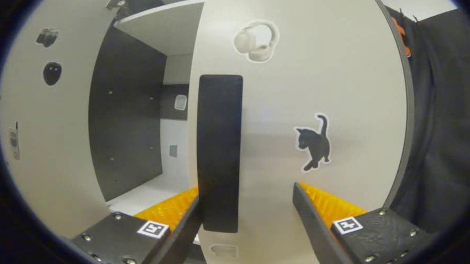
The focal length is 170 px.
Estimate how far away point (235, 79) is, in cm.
10.7
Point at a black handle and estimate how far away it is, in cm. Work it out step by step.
Position in the image: (220, 87)
Opposite edges: (196, 152), (239, 154)
Size in pixels = √((239 − 196)² + (154 − 152)²) = 43 px
Real size ≈ 2.9 cm
Distance from the camera = focal length × real size ÷ size in pixels = 170 × 2.9 ÷ 43 = 11.5 cm
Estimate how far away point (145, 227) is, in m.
0.058
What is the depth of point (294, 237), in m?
0.132
